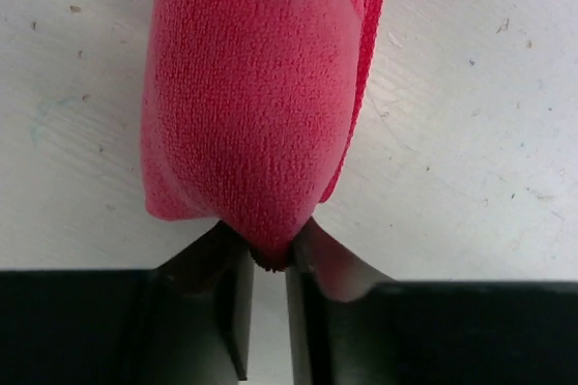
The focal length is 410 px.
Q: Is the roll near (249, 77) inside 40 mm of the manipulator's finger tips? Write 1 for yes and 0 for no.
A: 0
